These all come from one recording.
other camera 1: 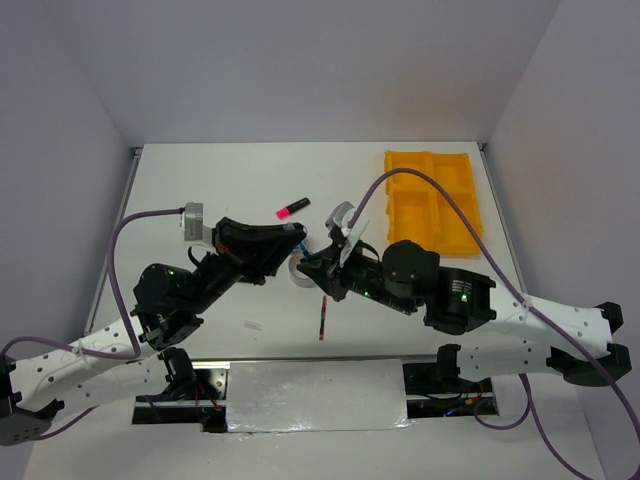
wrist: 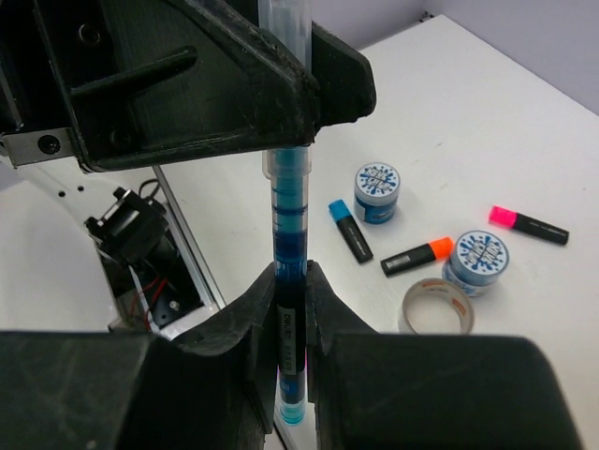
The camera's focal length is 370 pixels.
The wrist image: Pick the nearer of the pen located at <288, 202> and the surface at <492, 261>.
pen located at <288, 202>

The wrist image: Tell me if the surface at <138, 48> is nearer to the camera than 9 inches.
Yes

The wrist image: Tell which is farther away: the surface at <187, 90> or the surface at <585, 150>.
surface at <585, 150>

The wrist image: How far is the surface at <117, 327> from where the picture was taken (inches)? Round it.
20

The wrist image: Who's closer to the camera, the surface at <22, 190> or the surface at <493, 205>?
surface at <493, 205>

